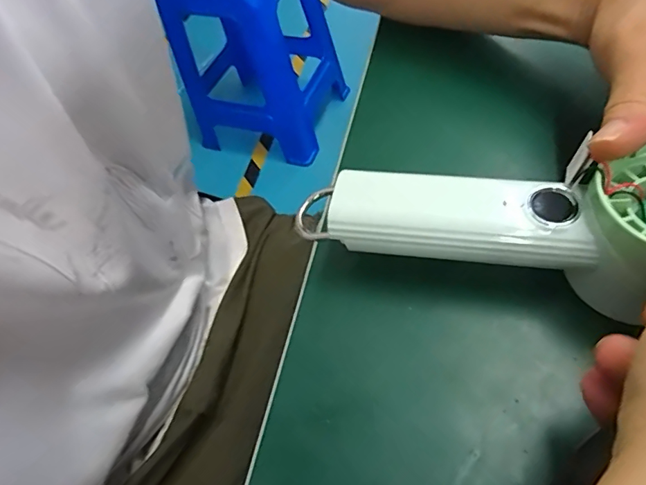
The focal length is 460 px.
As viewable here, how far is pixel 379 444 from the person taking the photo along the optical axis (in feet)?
0.64

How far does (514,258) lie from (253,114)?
3.945 ft

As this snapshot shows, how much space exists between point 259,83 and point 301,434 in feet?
3.79

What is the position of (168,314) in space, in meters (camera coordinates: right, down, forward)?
(-0.102, 0.048, 0.327)

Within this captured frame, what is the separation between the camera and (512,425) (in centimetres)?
18.3

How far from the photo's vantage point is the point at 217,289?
0.41 meters

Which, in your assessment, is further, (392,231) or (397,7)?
(397,7)

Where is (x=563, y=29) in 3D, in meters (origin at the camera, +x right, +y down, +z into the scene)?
(0.139, -0.123, 0.250)

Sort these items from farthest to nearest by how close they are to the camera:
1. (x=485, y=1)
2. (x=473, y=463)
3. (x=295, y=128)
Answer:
1. (x=295, y=128)
2. (x=485, y=1)
3. (x=473, y=463)

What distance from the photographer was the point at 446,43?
1.147 feet

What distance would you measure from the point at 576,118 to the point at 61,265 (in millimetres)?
300

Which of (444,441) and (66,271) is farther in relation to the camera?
(66,271)

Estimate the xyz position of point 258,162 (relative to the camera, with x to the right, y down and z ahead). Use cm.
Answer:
(-18.8, -24.1, 142.1)

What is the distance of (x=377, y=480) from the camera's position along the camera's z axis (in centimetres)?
18.7

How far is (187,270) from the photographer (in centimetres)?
34.4

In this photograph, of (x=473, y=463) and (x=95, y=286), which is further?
(x=95, y=286)

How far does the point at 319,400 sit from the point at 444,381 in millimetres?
57

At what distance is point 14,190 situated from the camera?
21.7 centimetres

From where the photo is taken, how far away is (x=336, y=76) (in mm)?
1493

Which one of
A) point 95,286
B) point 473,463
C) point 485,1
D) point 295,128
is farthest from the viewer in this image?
point 295,128

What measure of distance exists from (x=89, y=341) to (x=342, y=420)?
15.7cm

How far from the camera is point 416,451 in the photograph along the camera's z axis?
7.45 inches
